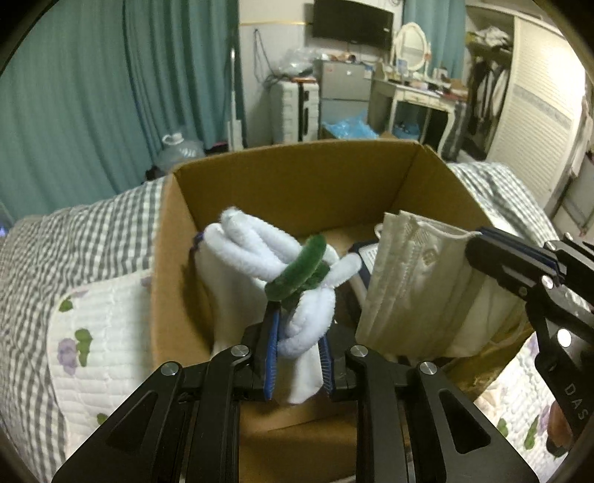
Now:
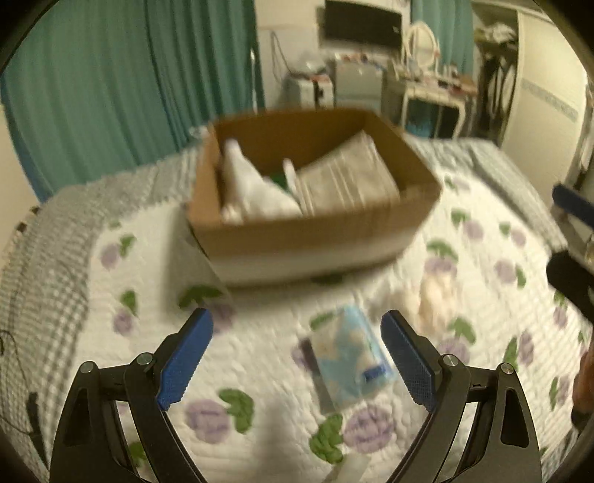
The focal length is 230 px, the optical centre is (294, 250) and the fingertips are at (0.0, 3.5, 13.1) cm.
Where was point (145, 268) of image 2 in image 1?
[113, 387]
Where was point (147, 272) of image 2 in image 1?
[116, 392]
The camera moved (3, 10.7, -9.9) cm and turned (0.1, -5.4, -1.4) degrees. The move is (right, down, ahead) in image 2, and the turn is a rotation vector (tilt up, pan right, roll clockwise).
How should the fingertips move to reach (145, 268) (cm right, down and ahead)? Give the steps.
In image 1: (113, 387)
Lens distortion: too large to triangulate
Depth ~ 25.4 cm
Right of the camera ~ -19.6 cm
Down from the camera ~ 2.4 cm
Offset = (right, down, depth) - fingertips = (-19.6, 2.4, 25.4) - (0.0, 3.5, 13.1) = (-19.6, -1.1, 12.3) cm
Between the fingers? no
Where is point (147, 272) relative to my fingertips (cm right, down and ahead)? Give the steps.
In image 1: (116, 392)
Lens distortion: too large to triangulate
Depth ~ 25.2 cm
Right of the camera ~ -19.1 cm
Down from the camera ~ 2.8 cm
Offset = (right, down, depth) - fingertips = (-19.1, 2.8, 25.2) - (0.0, 3.5, 13.1) = (-19.1, -0.7, 12.1) cm
Between the fingers? no
